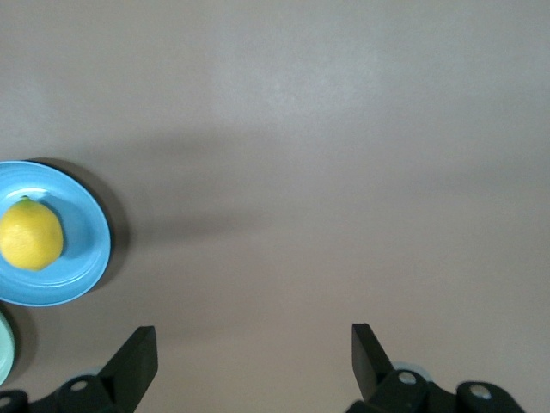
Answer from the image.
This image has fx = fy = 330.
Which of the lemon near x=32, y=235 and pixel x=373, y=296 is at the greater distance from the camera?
It's pixel x=373, y=296.
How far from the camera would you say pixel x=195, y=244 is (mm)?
Somewhere near 473mm.
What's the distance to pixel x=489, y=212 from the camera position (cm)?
50.2cm or so.
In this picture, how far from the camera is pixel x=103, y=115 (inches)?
About 16.4in from the camera.
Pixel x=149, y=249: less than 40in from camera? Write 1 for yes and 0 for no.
1
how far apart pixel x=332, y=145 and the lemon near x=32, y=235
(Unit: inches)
I'd say 15.2in.
